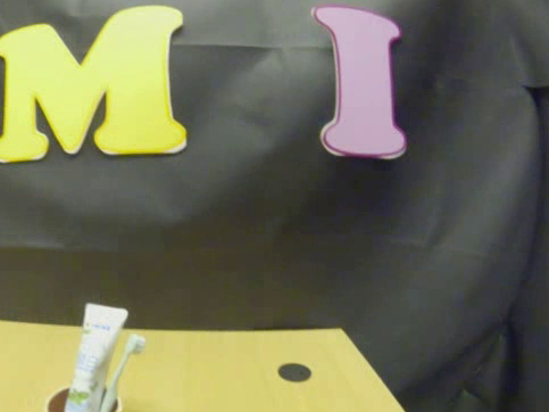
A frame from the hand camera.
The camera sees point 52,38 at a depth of 526 millimeters.
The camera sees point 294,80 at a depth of 576 millimeters.
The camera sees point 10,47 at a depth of 513 millimeters.
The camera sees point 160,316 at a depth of 616 millimeters.
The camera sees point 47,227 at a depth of 552 millimeters.
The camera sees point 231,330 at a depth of 645 millimeters.
